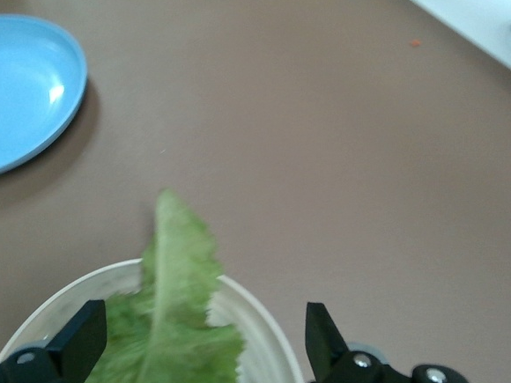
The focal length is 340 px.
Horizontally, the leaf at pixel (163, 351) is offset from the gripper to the left.
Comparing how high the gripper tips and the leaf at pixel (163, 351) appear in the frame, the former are higher.
